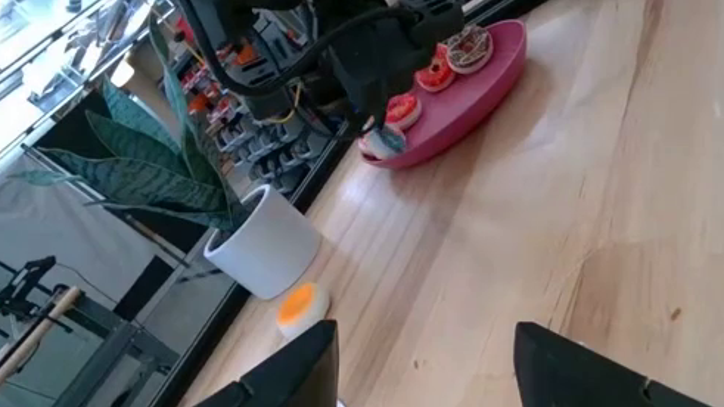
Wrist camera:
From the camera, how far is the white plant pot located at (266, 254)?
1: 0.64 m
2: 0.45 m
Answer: 2
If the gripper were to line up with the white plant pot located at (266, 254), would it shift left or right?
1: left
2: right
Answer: 1
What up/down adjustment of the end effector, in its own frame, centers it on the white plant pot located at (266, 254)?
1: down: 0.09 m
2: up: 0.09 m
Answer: 1
